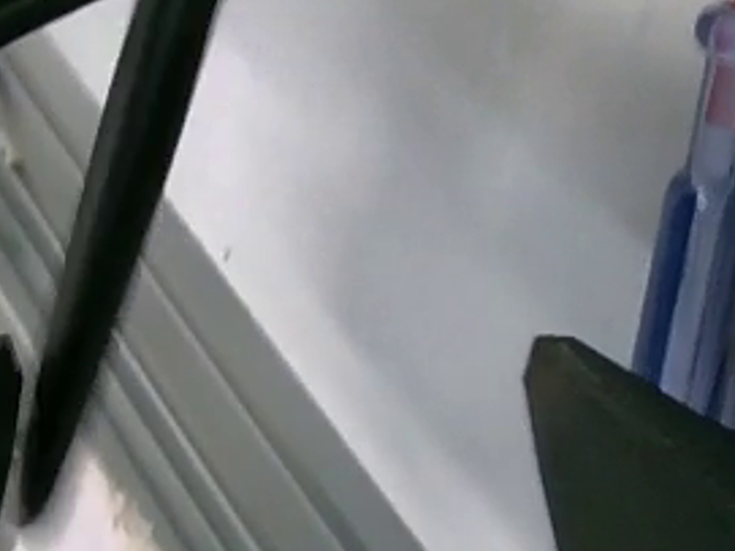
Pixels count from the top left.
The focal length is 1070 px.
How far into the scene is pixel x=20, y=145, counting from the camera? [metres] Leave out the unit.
0.311
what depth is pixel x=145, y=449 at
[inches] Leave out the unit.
11.3
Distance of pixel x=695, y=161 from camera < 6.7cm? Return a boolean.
False
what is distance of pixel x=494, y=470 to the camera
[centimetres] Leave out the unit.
20.2
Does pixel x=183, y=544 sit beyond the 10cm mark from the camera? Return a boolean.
True
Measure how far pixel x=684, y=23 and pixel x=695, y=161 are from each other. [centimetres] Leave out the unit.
2.4
